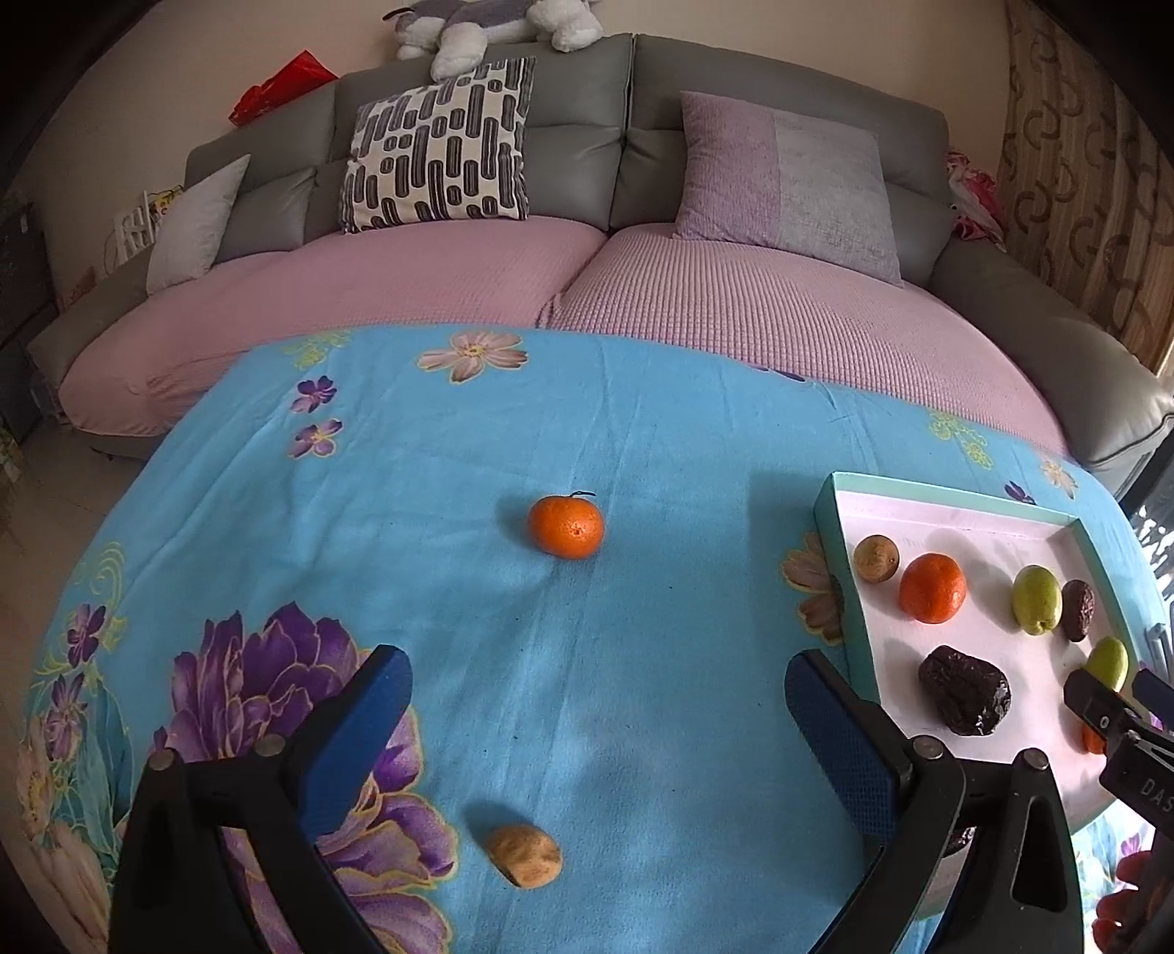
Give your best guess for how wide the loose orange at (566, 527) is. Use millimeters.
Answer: 36 mm
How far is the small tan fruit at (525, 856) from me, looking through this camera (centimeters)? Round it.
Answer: 12 cm
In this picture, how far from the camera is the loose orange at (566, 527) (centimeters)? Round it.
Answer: 20 cm
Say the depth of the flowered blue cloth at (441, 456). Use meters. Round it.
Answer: 0.26 m
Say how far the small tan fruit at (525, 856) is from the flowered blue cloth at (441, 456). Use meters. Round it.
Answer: 0.22 m
